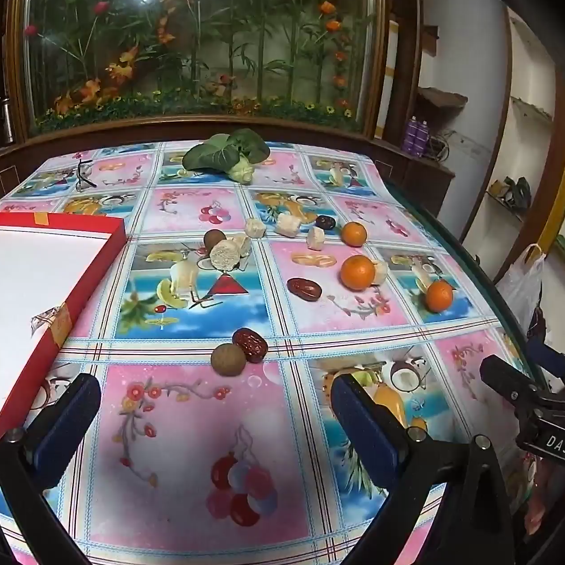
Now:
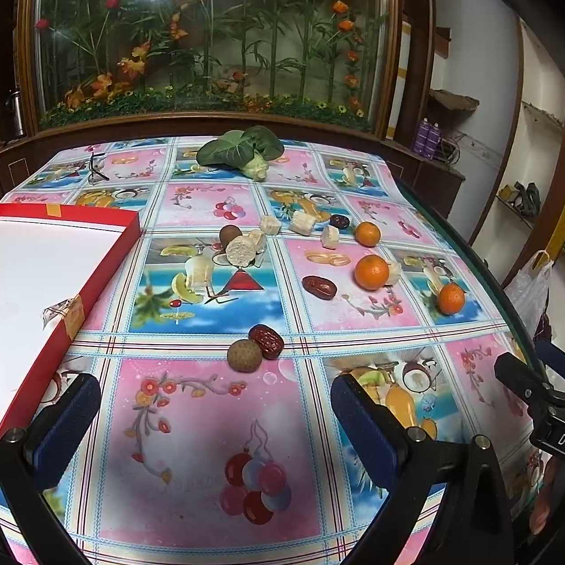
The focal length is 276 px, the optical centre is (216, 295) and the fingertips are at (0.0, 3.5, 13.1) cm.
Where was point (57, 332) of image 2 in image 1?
[45, 339]
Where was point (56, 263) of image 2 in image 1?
[43, 271]
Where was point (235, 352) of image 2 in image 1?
[218, 357]
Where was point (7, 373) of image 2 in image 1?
out of view
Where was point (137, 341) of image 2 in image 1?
[123, 347]
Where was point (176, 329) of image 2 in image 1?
[161, 334]
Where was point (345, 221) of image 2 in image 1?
[331, 221]
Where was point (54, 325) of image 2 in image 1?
[41, 333]
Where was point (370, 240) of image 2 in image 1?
[357, 240]
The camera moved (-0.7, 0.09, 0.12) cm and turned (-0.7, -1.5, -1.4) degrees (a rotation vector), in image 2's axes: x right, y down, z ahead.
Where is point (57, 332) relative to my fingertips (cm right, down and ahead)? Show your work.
Match in image 1: (45, 339)
Lens distortion: too large to triangulate
Depth ≈ 16.1 cm
Right of the camera ≈ -10.5 cm
Down from the camera ≈ 2.4 cm
From the fingertips = (right, down, depth) - fingertips = (-10.5, 2.4, 16.1) - (0.0, 3.5, 13.1) = (-10.5, -1.1, 3.0) cm
Between the fingers? no
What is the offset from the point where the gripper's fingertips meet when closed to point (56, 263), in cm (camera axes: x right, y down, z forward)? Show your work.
Match in image 1: (43, 271)
Lens distortion: too large to triangulate
Depth ≈ 24.0 cm
Right of the camera ≈ -15.9 cm
Down from the camera ≈ -3.2 cm
From the fingertips = (right, down, depth) - fingertips = (-15.9, -3.2, 24.0) - (0.0, 3.5, 13.1) = (-15.9, -6.7, 10.9) cm
Between the fingers? no
